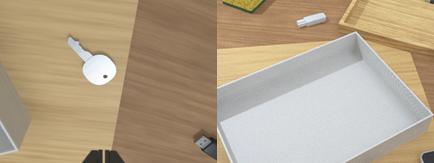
The distance from the camera to the plug located at x=213, y=148 is 25.4 centimetres.
Relative to the camera, the key located at x=94, y=64 sits at a depth of 21.4 centimetres.
The camera's distance to the point at x=192, y=41 comes out to 21.1 centimetres.
